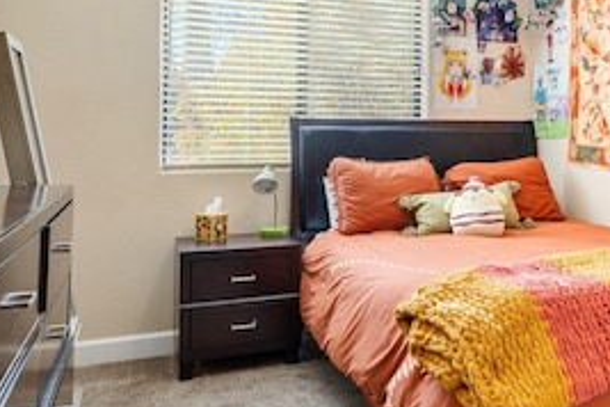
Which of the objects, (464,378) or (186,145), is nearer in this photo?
(464,378)

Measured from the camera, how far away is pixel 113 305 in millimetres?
3445

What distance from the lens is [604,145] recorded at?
126 inches

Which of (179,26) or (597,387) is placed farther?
(179,26)

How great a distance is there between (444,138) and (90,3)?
193cm

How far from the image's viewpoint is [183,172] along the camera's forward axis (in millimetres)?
3484

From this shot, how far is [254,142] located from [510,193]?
1398 millimetres

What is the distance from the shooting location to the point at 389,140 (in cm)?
357

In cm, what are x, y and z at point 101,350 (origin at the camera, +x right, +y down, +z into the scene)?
(-92, 69, 343)

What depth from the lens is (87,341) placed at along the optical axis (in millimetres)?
3434

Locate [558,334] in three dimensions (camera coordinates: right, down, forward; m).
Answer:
(0.67, 0.35, 1.62)

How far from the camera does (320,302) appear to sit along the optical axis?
9.16 feet

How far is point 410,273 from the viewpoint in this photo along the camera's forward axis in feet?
7.62

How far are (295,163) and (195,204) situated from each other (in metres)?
0.54

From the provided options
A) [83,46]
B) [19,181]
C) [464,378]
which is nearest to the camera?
[464,378]

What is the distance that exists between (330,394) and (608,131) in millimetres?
1935

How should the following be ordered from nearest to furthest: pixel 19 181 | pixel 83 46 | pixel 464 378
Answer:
1. pixel 464 378
2. pixel 19 181
3. pixel 83 46

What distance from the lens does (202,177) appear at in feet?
11.5

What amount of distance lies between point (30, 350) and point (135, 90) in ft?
6.63

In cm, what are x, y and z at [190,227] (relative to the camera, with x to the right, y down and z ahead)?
(-54, 11, 352)

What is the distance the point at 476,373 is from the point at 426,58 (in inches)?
101

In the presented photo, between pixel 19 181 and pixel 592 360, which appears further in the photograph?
pixel 19 181

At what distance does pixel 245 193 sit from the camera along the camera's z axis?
11.7 feet
